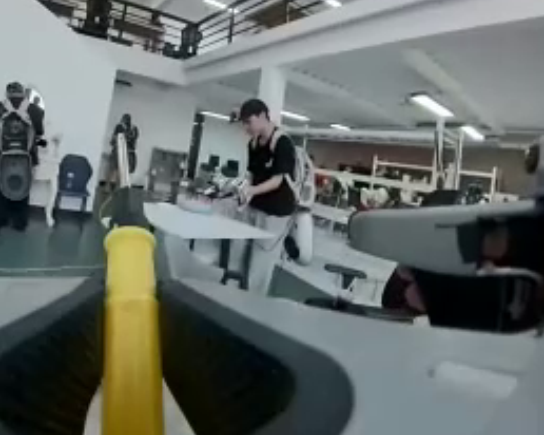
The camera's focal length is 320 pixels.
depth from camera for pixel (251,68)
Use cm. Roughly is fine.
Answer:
431 centimetres.
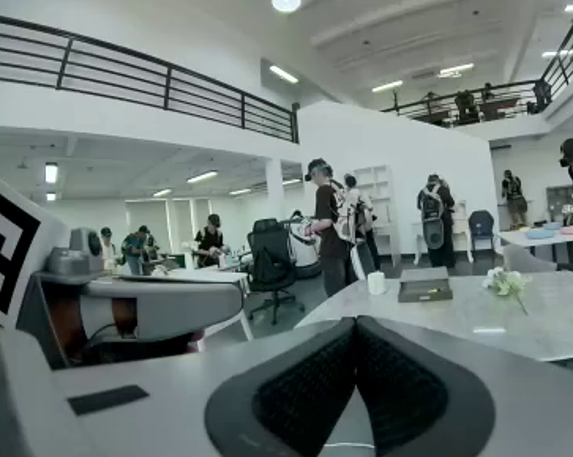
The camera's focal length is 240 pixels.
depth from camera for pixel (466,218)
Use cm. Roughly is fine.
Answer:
327 centimetres.
